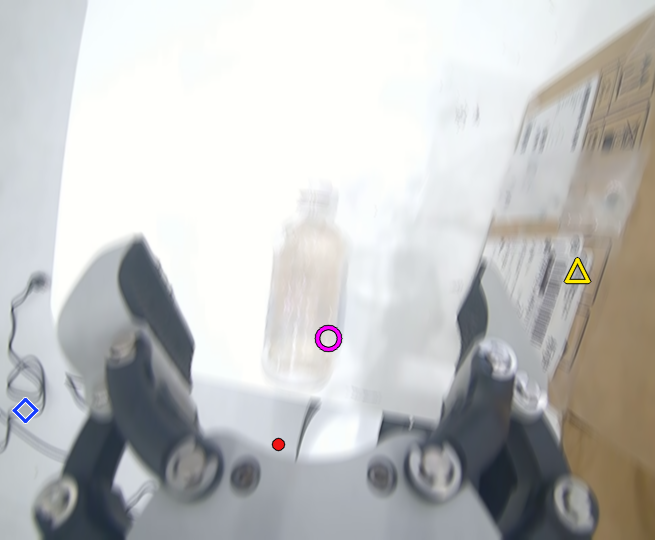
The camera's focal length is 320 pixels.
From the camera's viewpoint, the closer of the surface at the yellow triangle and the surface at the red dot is the surface at the yellow triangle.
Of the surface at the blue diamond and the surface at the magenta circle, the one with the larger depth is the surface at the blue diamond.
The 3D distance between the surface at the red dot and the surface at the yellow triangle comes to 96.3 centimeters.
